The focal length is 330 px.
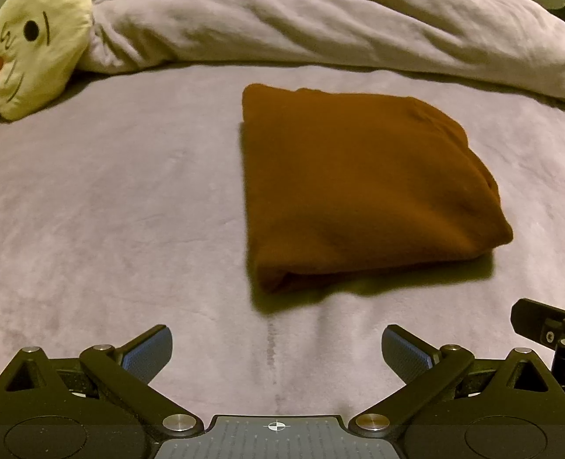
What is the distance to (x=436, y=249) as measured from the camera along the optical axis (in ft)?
0.751

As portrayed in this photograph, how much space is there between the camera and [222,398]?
20.3 cm

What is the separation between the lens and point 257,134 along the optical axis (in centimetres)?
30.7

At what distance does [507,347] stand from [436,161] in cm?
16.7

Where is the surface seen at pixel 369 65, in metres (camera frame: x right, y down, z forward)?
(0.141, -0.268, 0.473)

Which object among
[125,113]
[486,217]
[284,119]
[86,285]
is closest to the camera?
[486,217]

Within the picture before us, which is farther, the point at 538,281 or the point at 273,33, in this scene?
the point at 273,33

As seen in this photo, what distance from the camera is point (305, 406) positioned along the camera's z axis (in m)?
0.198

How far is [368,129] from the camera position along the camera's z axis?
0.289 metres

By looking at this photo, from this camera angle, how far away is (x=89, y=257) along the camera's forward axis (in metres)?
0.271

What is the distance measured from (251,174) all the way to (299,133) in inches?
2.29

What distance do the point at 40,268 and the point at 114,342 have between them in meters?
0.127

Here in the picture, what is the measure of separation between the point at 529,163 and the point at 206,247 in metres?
0.426

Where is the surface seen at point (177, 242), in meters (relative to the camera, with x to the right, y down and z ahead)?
(-0.094, 0.011, 0.283)

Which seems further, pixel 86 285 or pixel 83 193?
pixel 83 193

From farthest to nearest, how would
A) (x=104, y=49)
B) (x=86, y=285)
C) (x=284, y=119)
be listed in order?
(x=104, y=49) > (x=284, y=119) > (x=86, y=285)

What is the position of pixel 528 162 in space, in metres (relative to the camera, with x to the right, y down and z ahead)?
(0.339, -0.098, 0.350)

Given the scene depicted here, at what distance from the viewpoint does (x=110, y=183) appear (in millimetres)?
332

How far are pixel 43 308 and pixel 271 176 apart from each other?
9.49 inches

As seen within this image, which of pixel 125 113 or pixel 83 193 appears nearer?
pixel 83 193

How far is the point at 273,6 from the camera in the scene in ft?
1.450

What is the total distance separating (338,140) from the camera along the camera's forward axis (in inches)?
10.99

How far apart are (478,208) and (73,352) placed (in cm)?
35.0
